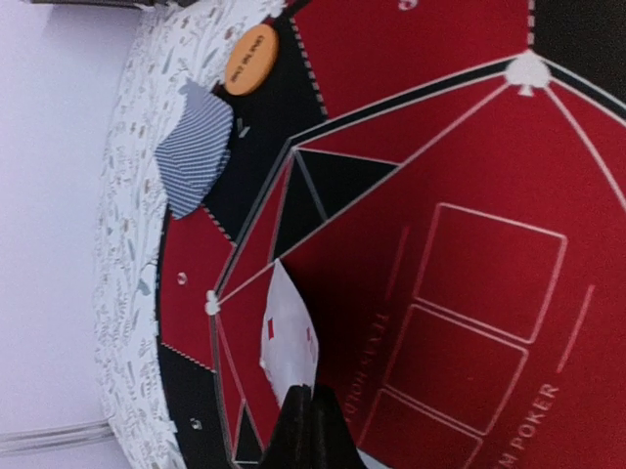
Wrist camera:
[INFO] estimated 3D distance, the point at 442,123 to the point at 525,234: 4.8 cm.
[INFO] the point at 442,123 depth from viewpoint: 10.8 cm.
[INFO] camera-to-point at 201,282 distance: 21.1 cm.
